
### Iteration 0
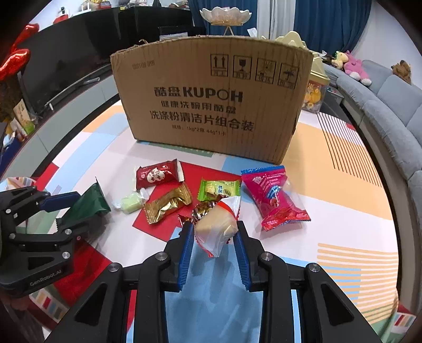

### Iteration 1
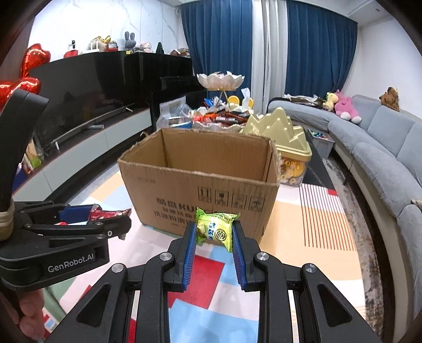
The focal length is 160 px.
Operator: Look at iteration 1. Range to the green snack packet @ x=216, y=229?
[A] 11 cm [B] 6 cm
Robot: [A]
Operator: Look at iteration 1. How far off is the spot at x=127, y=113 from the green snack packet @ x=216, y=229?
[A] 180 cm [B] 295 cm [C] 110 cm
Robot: [A]
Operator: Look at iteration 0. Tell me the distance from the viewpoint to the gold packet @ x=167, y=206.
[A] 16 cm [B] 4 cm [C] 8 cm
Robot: [A]
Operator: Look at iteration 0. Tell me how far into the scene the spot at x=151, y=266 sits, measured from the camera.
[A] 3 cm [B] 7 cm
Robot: [B]
